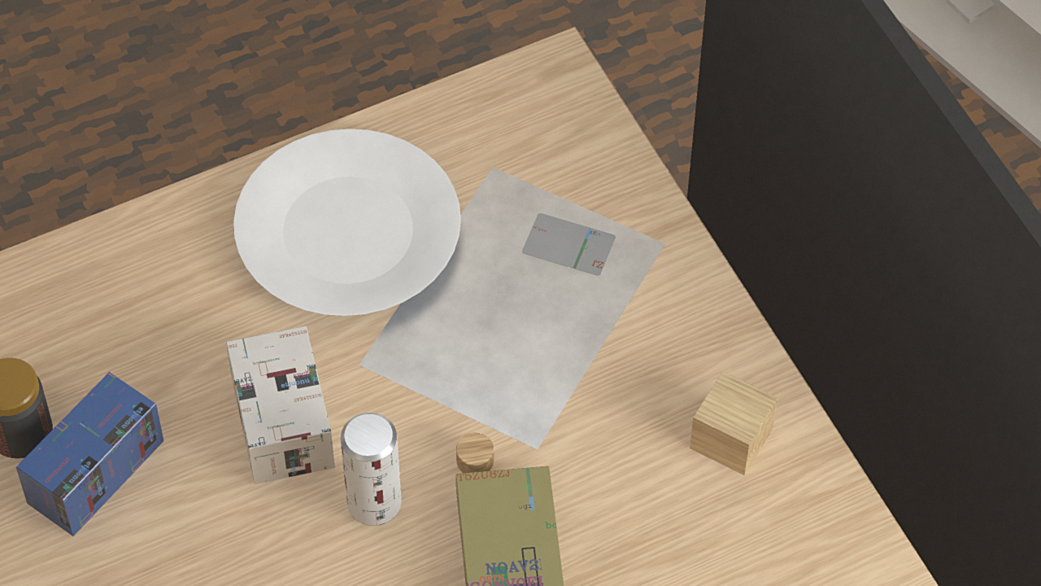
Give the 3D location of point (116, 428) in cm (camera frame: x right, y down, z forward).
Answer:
(-38.9, 13.0, 262.0)

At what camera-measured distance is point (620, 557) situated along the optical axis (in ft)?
8.625

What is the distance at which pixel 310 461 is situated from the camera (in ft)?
8.721

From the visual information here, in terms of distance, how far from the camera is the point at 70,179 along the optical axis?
11.855ft

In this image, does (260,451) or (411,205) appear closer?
(260,451)

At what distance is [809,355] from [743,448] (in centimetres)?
60.0

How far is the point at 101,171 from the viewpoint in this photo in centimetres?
362.1

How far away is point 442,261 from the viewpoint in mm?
2792

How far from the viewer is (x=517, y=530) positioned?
8.538 feet

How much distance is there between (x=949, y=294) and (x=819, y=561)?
329 mm

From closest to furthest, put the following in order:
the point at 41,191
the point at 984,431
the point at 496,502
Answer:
the point at 496,502 < the point at 984,431 < the point at 41,191

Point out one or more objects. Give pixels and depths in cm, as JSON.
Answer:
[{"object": "box", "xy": [90, 453], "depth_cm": 260.5}]

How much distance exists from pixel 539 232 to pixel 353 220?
19.5 cm

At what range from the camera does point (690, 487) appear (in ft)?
8.765

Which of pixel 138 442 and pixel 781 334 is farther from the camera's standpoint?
pixel 781 334

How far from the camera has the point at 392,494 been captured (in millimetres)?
2607

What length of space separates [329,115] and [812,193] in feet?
2.921

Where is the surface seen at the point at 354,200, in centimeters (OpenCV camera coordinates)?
(-17.4, -9.7, 285.3)
